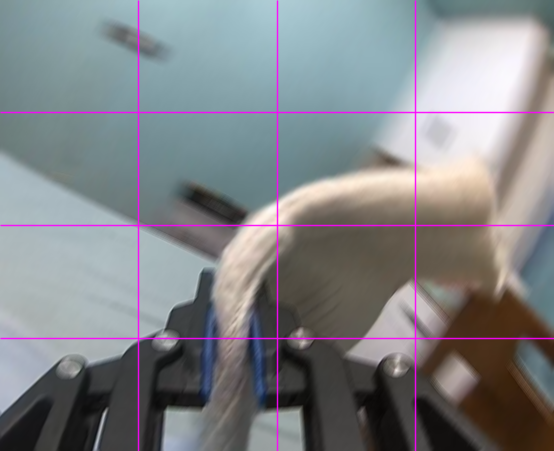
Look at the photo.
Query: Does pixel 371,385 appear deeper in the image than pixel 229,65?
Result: no
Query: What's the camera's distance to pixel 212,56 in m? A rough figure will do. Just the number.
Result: 1.4
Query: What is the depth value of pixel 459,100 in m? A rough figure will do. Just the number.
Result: 1.4
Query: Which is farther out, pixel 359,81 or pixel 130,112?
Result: pixel 359,81
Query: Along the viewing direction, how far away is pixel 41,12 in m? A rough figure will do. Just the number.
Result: 1.0
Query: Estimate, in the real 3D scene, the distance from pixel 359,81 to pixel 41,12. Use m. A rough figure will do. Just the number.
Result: 1.8
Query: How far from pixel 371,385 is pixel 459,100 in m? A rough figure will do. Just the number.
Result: 1.8
